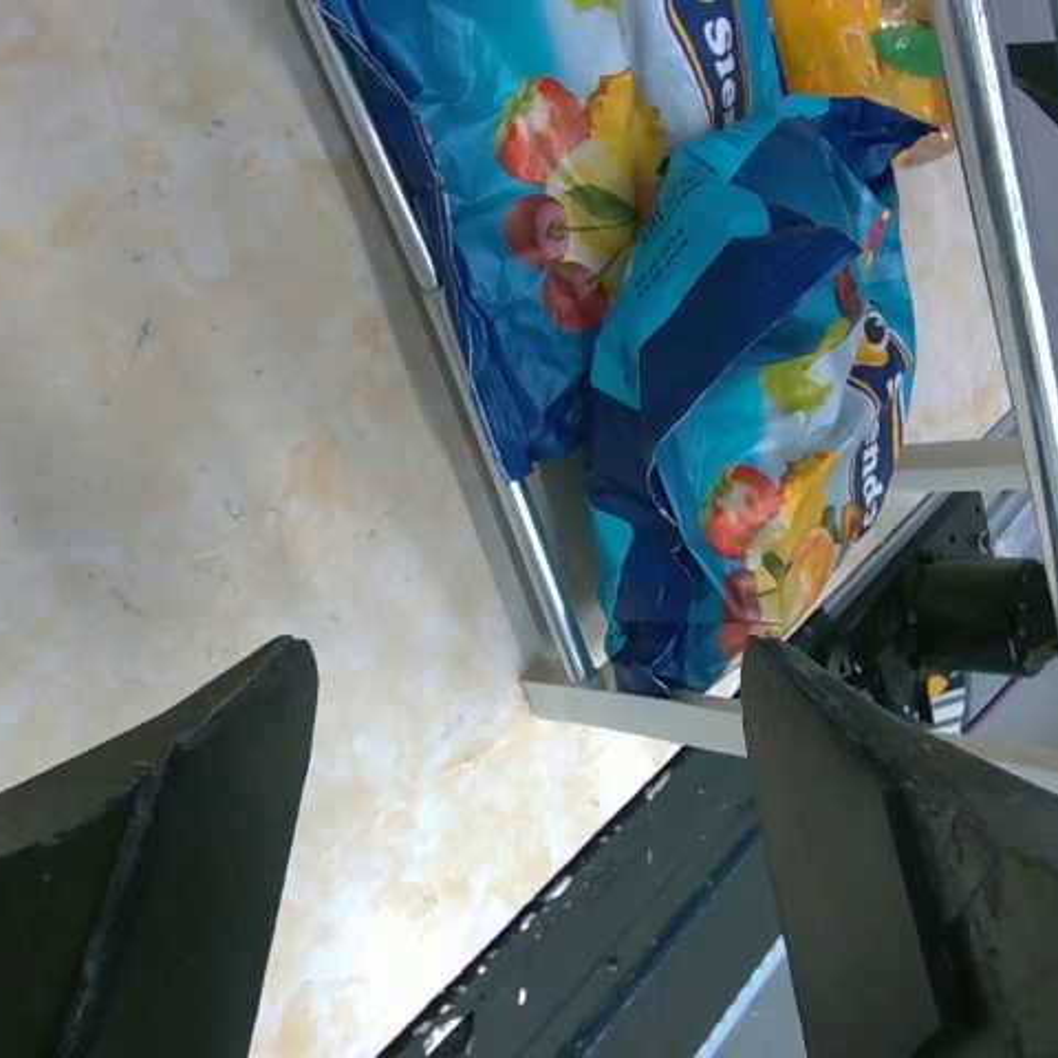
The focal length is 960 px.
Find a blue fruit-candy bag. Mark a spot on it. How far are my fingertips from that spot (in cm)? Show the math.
Where the fingertips would meet: pixel (526, 653), depth ≈ 14.9 cm
Blue fruit-candy bag: pixel (768, 221), depth ≈ 22.6 cm
Ahead = object depth - fingertip depth = 22.6 - 14.9 = 7.7 cm
Right of the fingertips ≈ 5.7 cm
Down from the fingertips ≈ -9.2 cm
Total distance = sqrt(ahead^2 + right^2 + down^2) = sqrt(7.7^2 + 5.7^2 + (-9.2)^2) = 13.3 cm
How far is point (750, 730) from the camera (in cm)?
13.9
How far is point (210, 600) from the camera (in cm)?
26.6
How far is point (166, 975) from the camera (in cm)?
8.6
